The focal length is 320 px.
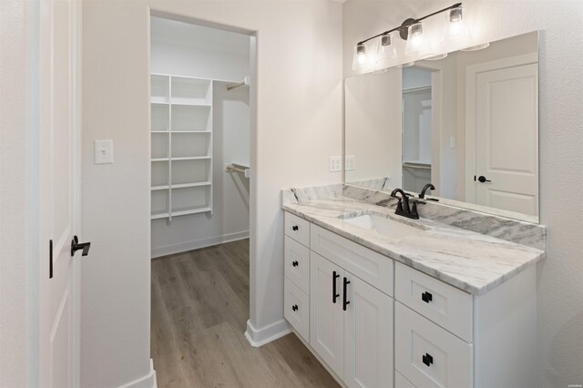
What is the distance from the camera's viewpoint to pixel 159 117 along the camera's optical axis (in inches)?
144

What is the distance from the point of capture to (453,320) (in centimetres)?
107

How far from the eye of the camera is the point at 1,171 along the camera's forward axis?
1.79 ft

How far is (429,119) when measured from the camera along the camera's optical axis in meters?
1.87

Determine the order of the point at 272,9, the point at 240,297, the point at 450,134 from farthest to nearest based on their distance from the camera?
the point at 240,297
the point at 272,9
the point at 450,134

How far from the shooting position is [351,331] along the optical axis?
5.18ft

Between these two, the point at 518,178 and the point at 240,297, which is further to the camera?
the point at 240,297

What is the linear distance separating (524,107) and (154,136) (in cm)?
347

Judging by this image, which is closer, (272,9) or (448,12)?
(448,12)

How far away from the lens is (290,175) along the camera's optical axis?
2227mm

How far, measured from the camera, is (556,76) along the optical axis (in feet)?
4.18

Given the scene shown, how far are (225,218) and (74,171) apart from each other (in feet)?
9.52

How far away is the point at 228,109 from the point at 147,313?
9.81 ft

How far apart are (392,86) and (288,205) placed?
1045 millimetres

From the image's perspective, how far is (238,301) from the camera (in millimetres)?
2717

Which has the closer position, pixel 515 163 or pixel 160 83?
pixel 515 163

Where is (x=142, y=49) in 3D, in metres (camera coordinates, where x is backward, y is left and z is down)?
(-1.62, 0.76, -0.74)

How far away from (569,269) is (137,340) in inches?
80.4

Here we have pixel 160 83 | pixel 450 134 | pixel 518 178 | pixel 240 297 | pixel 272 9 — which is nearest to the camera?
pixel 518 178

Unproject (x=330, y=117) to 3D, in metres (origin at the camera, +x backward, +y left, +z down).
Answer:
(-2.37, -0.29, -0.57)

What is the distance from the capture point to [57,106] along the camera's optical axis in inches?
38.8

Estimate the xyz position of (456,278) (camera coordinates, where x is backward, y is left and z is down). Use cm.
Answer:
(-105, -55, 28)

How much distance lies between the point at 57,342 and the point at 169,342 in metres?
1.27
